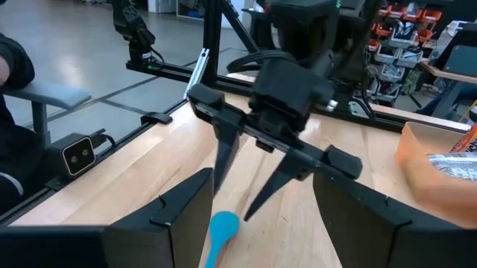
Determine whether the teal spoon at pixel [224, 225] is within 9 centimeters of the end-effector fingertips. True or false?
False.
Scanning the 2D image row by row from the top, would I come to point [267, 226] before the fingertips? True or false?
False.
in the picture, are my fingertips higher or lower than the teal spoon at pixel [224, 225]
Higher.
